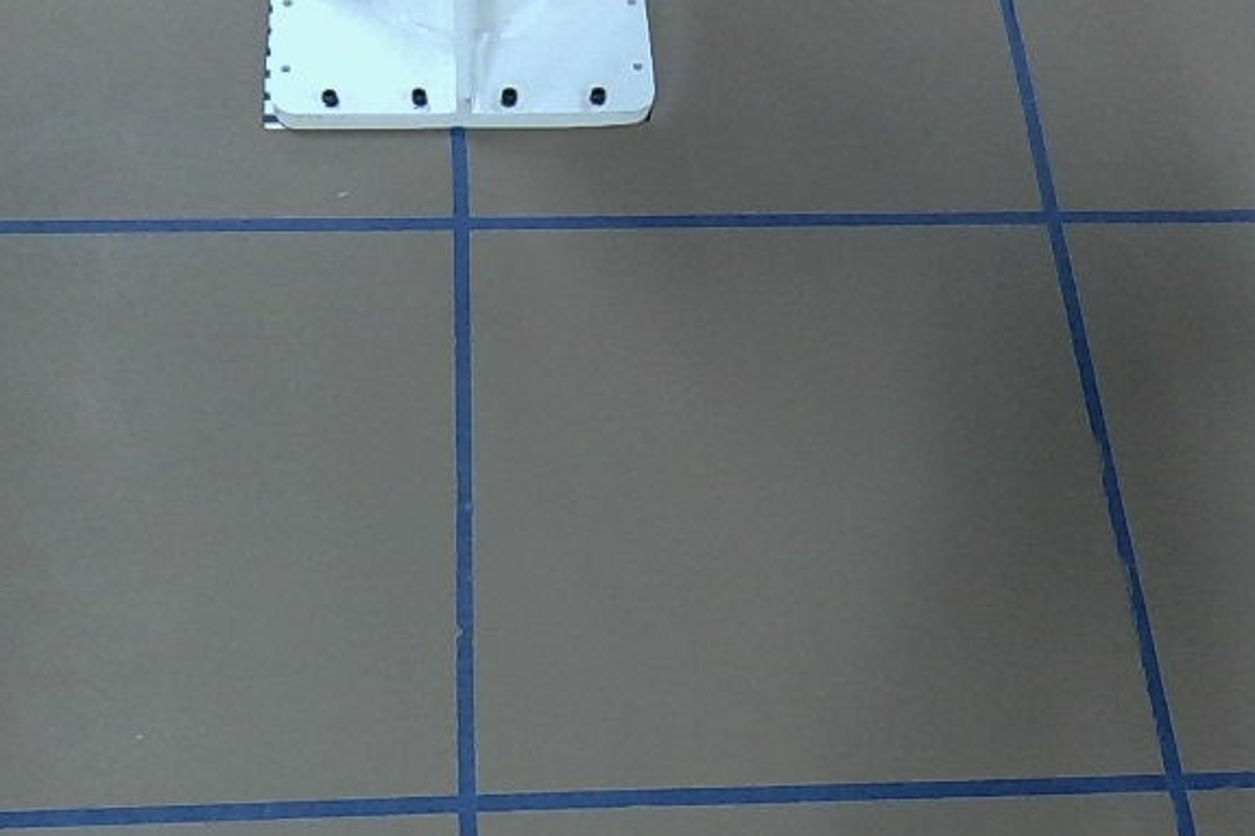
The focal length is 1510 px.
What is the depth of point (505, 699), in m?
0.857
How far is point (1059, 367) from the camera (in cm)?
97.0
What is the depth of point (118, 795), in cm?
82.7
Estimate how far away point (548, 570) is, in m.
0.890
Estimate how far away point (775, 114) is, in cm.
104.8
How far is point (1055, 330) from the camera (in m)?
0.981
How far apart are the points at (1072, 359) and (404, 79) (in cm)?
48.1
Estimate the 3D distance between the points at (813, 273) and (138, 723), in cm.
51.3
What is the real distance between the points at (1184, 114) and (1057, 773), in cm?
51.5
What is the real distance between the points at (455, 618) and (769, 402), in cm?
24.6
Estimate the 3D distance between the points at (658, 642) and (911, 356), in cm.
26.3
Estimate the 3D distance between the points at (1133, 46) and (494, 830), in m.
0.735
